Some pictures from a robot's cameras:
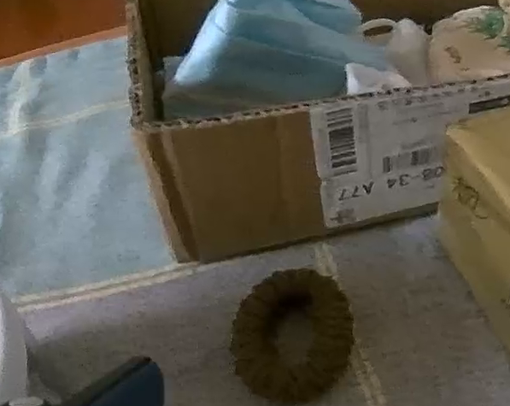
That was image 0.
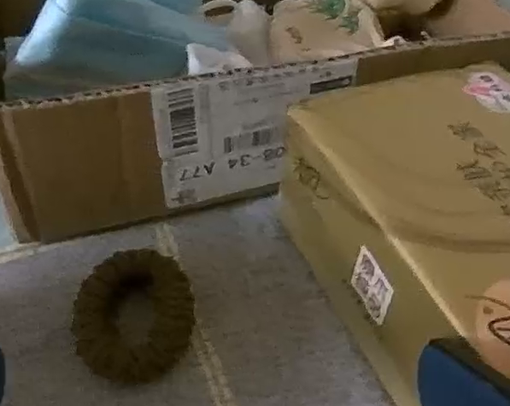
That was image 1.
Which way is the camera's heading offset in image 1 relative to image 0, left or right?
right
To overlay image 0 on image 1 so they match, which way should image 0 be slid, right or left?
left
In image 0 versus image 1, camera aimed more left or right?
left
